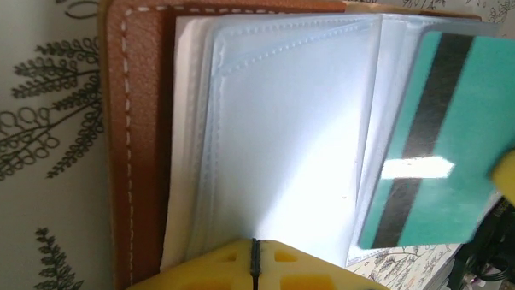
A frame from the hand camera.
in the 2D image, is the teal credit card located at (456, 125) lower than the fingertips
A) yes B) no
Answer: B
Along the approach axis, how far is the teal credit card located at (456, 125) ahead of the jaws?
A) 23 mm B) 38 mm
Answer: B
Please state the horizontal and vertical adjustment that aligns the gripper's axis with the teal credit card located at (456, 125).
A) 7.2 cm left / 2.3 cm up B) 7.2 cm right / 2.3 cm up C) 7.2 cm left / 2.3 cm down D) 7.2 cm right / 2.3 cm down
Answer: B
